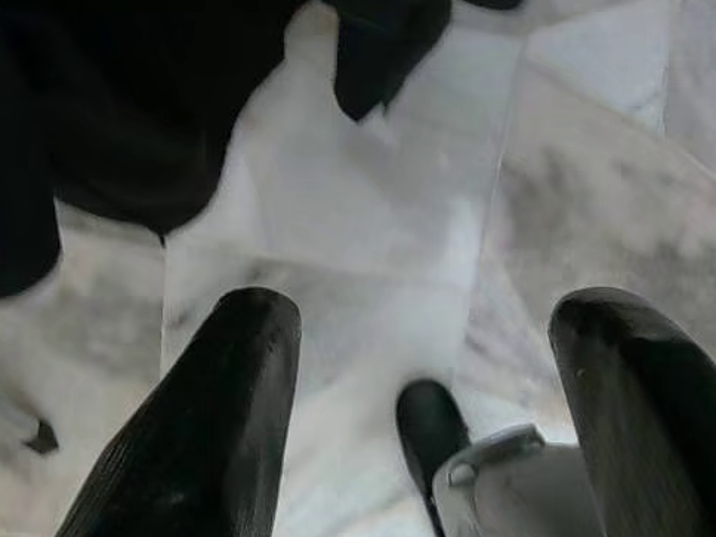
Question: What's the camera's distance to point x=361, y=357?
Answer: Around 67.6 cm.

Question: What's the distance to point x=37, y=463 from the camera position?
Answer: 79.8 cm, roughly.

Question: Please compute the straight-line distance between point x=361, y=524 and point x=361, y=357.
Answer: Around 18.1 cm.

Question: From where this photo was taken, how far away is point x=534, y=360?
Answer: About 65.4 cm from the camera.

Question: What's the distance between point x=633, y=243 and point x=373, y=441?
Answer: Estimated: 36.5 cm.

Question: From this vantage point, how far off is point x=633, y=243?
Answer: Maybe 66.1 cm.

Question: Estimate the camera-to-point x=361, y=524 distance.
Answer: Approximately 65.7 cm.

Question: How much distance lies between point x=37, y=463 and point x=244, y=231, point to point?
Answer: Just about 41.9 cm.

